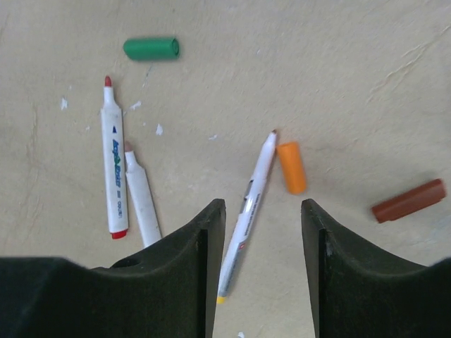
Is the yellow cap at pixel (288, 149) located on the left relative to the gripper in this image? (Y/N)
N
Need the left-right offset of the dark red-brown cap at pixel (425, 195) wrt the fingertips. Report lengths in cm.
right: 9.3 centimeters
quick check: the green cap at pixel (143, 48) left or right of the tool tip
left
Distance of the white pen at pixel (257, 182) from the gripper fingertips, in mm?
roughly 43 millimeters
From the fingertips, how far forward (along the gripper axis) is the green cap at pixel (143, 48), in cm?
roughly 8.9 centimeters
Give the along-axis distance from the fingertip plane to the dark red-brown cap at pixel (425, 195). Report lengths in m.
roughly 0.017 meters
